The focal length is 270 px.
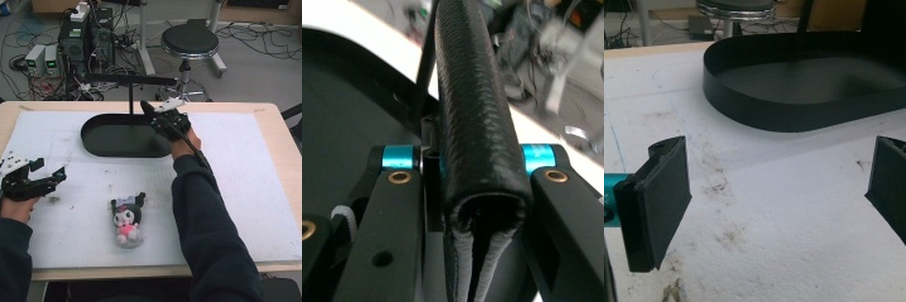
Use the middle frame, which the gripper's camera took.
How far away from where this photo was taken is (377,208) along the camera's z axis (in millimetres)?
64

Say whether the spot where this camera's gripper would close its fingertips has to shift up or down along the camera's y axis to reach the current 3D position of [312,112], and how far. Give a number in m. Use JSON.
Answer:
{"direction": "up", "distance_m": 0.038}

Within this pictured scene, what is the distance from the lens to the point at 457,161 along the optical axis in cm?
6.8

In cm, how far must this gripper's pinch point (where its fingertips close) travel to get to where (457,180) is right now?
4.9

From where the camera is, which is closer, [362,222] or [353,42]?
[362,222]

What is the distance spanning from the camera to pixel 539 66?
169.8cm

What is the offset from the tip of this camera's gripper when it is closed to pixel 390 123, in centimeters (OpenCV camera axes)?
(-5.7, -3.0, 12.0)

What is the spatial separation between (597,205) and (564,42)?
2.130 meters

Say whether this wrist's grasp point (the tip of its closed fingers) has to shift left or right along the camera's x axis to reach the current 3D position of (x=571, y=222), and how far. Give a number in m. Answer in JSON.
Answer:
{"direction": "right", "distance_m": 0.022}

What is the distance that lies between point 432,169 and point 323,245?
0.132 ft

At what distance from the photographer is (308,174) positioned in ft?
0.603

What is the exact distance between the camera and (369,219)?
6.1 cm

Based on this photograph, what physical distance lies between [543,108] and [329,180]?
1.336m

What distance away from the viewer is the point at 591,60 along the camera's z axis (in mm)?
1957

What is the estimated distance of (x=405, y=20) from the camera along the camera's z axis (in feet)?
5.122

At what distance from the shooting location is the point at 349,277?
0.047 metres

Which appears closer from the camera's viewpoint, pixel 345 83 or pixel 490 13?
pixel 345 83

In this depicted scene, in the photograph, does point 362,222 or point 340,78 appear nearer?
point 362,222

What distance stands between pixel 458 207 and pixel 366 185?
0.110ft

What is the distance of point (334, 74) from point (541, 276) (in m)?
0.244

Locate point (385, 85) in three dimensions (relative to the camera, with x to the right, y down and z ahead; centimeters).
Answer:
(-6.2, -6.0, 24.7)

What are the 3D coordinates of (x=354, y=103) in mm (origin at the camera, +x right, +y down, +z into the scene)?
(-86, -41, 235)

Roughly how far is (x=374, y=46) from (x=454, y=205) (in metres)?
0.281

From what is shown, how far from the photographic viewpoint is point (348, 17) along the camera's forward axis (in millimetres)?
316

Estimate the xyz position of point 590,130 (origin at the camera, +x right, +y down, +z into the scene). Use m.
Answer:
(0.710, -0.107, 1.444)

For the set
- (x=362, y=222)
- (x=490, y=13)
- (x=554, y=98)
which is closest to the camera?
(x=362, y=222)

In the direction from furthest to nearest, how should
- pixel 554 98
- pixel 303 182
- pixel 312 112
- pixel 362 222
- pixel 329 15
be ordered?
1. pixel 554 98
2. pixel 329 15
3. pixel 312 112
4. pixel 303 182
5. pixel 362 222
